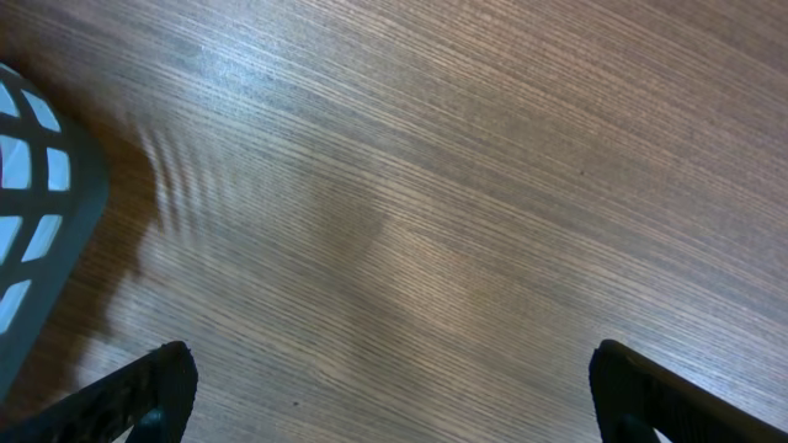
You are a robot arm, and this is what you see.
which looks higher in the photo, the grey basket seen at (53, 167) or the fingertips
In the photo, the grey basket seen at (53, 167) appears higher than the fingertips.

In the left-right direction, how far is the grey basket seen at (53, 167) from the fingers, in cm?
Roughly 14.1 cm left.

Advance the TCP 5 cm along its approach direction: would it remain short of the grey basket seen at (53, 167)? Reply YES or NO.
YES

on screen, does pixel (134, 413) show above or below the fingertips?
Pixel (134, 413) appears below the fingertips in the image.

